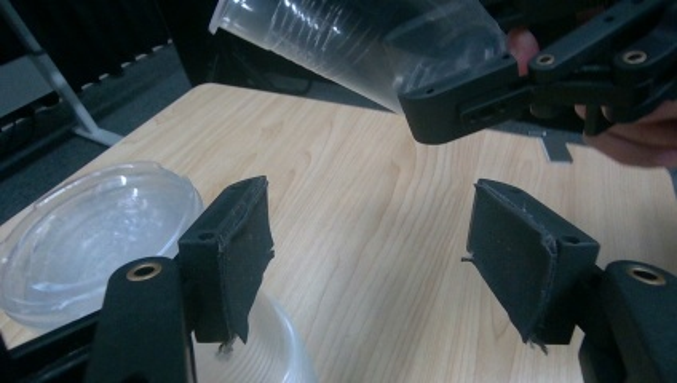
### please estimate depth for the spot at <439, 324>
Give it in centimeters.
25

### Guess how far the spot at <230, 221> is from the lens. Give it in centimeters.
8

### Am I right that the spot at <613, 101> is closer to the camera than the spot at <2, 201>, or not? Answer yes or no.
Yes.

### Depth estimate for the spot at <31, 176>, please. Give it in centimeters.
142

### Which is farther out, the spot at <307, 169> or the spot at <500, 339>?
spot at <307, 169>

